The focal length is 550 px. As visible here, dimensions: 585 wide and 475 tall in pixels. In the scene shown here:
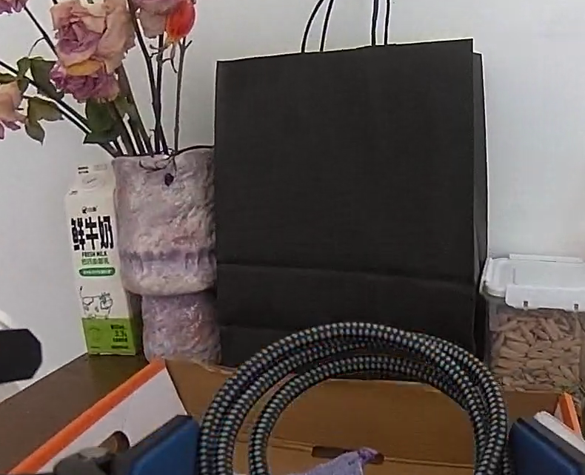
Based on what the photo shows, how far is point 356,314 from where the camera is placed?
494 mm

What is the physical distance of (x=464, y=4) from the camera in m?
0.503

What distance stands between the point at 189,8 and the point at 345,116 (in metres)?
0.164

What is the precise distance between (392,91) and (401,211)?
0.102 m

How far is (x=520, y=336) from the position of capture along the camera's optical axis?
43.3cm

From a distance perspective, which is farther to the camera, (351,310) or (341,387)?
(351,310)

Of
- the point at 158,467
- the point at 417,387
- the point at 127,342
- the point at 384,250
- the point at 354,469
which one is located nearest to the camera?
the point at 158,467

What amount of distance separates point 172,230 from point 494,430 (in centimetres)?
46.5

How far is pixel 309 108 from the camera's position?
1.594ft

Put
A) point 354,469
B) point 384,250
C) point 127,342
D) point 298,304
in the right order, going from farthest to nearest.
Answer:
point 127,342 → point 298,304 → point 384,250 → point 354,469

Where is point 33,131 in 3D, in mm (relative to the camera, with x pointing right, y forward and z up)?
(-283, 547, 120)

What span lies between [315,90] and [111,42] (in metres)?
0.191

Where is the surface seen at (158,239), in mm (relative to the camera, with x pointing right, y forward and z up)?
(-137, 554, 0)

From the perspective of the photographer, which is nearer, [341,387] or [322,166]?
[341,387]

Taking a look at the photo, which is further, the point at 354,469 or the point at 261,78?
the point at 261,78

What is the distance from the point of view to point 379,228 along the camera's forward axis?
47.0cm

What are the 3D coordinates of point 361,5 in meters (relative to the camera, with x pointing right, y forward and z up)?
(0.067, 0.543, 0.247)

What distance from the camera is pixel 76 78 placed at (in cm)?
45.7

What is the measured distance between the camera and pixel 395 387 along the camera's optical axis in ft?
1.266

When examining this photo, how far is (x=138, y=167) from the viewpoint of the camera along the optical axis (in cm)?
54.4

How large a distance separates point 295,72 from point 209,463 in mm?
415

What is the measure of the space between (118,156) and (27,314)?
1.461ft

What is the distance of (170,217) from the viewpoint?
551 mm
